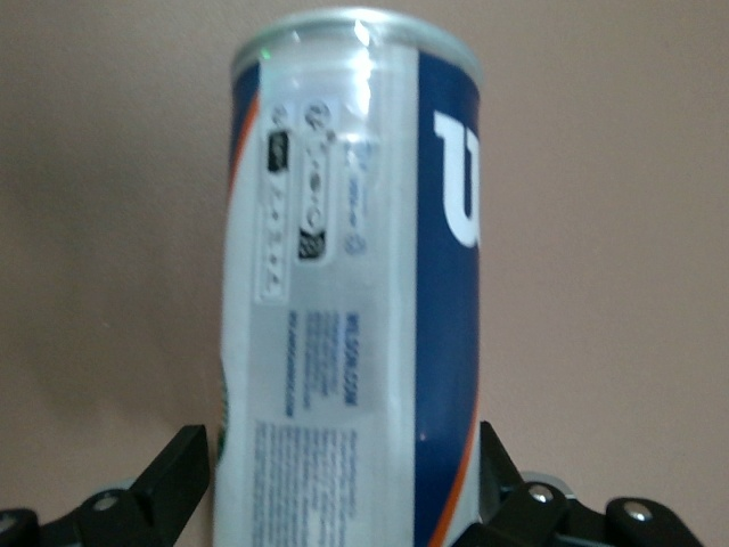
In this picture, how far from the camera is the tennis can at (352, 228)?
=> Roughly 0.095 metres
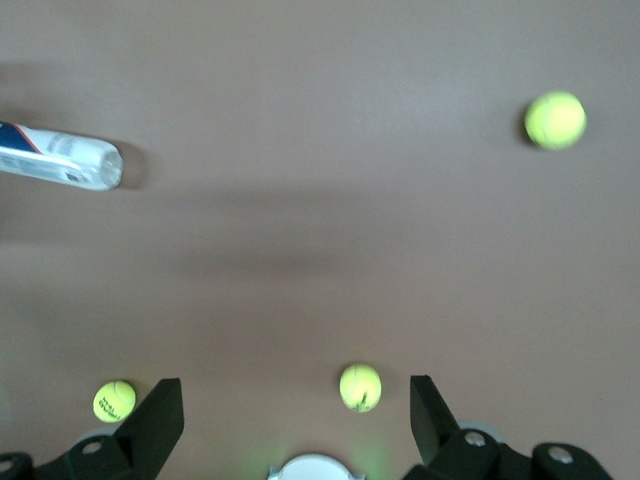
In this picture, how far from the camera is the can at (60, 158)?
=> Roughly 0.550 metres
